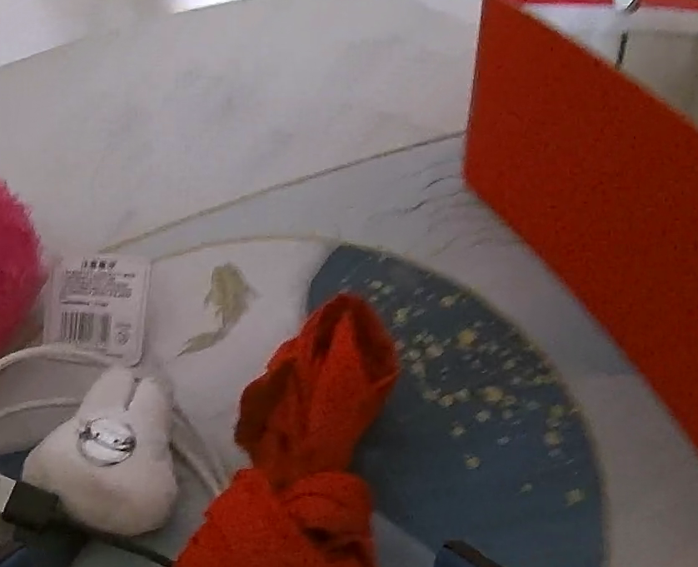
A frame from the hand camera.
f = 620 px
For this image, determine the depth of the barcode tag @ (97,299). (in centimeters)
Approximately 24.1 cm

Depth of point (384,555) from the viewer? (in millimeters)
Approximately 185 mm

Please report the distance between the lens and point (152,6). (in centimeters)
Approximately 112.6 cm

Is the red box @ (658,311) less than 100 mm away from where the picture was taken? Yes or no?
No

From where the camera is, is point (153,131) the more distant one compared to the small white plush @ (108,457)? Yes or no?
Yes

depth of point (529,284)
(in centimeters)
Approximately 27.6 cm

